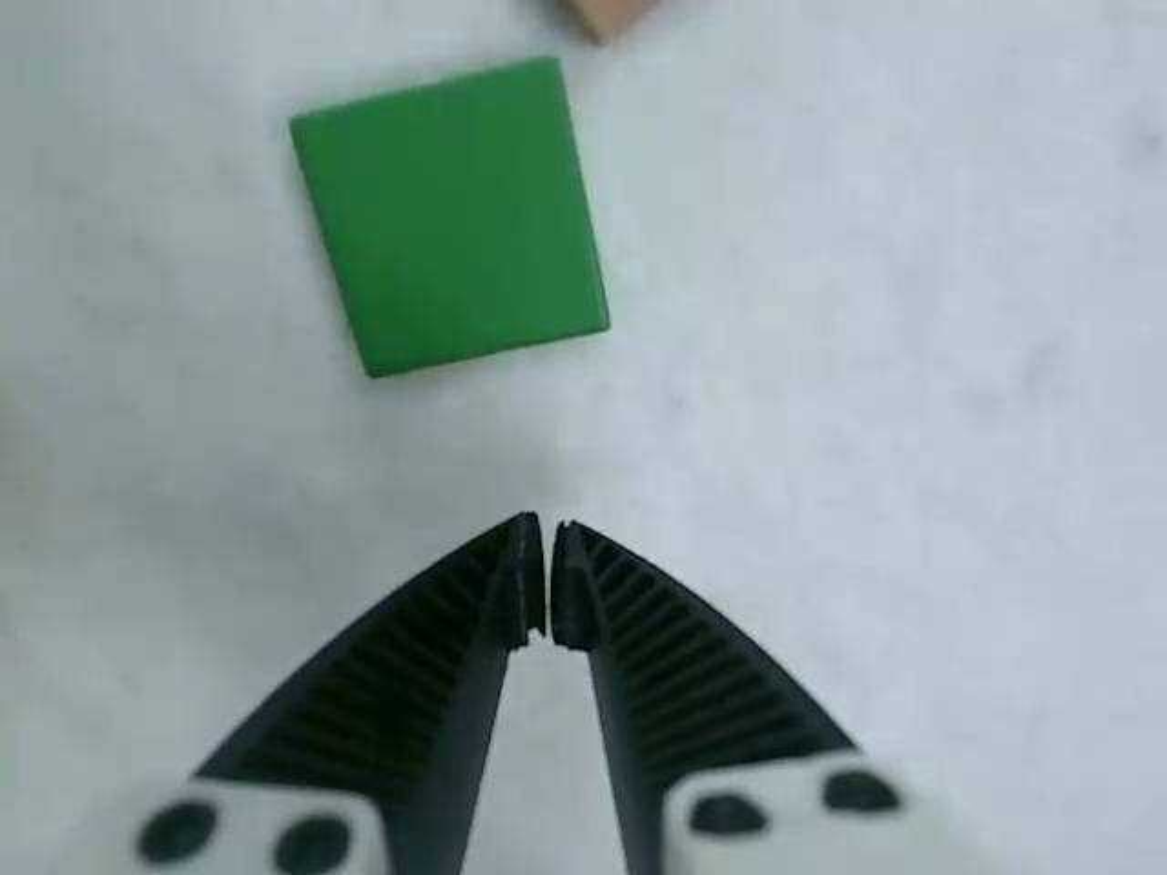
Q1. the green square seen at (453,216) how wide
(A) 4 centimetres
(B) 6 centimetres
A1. A

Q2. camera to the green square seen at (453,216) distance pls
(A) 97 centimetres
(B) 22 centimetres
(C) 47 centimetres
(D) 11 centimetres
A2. D

